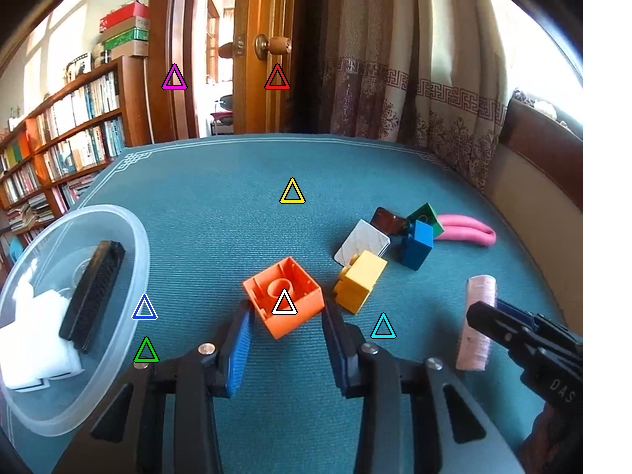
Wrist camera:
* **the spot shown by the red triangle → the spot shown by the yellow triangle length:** 51 centimetres.
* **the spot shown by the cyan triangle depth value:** 14 centimetres.
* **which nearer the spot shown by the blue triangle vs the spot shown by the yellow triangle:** The spot shown by the blue triangle.
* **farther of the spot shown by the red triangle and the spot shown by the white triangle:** The spot shown by the red triangle.
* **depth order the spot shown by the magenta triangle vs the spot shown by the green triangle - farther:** The spot shown by the magenta triangle.
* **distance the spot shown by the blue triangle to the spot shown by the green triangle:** 4 centimetres.
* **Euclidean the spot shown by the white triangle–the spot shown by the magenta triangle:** 131 centimetres.
